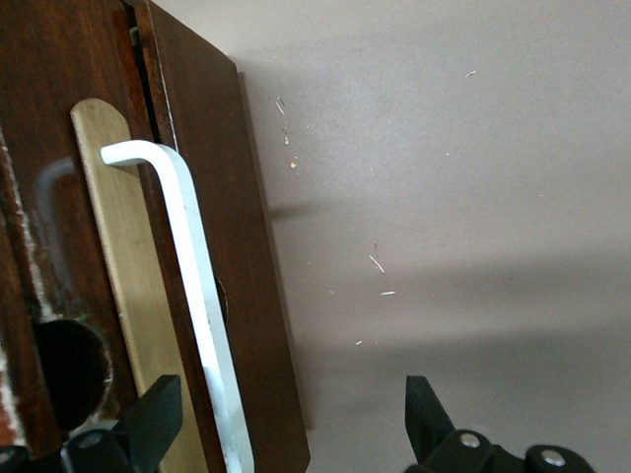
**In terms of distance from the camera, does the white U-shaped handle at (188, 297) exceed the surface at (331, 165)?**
No

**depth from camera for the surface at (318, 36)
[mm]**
277 mm

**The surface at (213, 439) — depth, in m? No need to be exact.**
0.17 m

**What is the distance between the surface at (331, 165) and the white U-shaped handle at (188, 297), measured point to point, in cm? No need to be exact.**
17 cm

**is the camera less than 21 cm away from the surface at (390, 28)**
No

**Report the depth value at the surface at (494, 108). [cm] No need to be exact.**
26 cm

